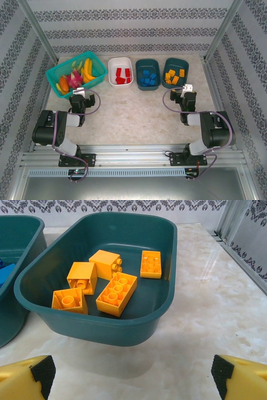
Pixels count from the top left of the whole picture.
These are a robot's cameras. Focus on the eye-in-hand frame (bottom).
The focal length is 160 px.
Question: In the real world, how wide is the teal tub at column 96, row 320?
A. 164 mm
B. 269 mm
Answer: A

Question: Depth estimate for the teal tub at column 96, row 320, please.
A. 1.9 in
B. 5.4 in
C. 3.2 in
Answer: B

